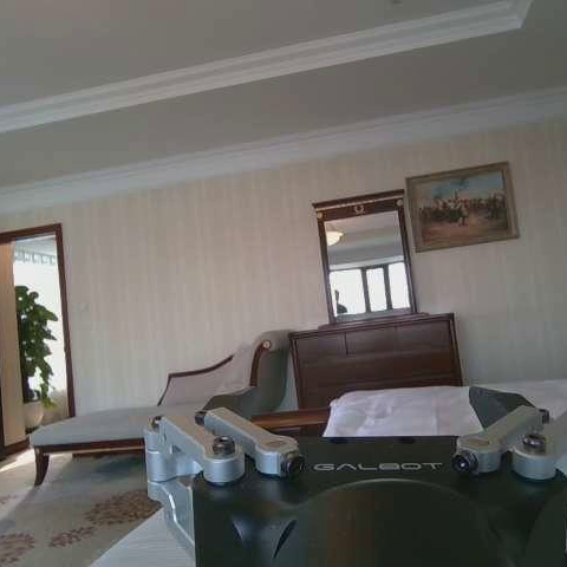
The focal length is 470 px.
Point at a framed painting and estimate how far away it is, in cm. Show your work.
Position in the image: (461, 207)
Edges: (411, 215), (513, 199)
Apparent size = √((513 - 411)² + (215 - 199)²) = 103 px
Real size ≈ 77.4 cm
Distance from the camera = focal length × real size / apparent size = 470 × 77.4 / 103 = 353.2 cm
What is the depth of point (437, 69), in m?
3.008
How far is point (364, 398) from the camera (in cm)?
157.6
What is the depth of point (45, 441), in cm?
317.9
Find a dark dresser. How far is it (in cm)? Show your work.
Position in the image: (409, 351)
Edges: (294, 370), (456, 348)
Apparent size = √((456 - 294)² + (370 - 348)²) = 163 px
Real size ≈ 111.7 cm
Distance from the camera = focal length × real size / apparent size = 470 × 111.7 / 163 = 322.1 cm
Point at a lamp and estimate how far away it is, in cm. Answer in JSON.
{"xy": [332, 235], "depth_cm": 368.1}
